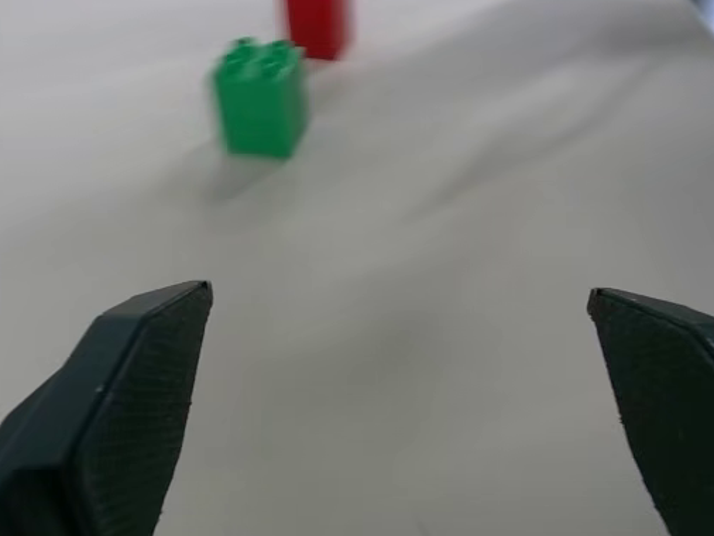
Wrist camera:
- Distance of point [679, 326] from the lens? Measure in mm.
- 75 mm.
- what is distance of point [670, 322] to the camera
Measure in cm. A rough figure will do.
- 8 cm.
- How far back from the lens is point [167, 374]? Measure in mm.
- 80 mm.
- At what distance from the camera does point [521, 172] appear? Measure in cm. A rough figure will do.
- 25 cm.
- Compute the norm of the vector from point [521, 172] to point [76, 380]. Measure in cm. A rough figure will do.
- 22 cm.
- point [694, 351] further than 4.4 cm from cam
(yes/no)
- Yes.
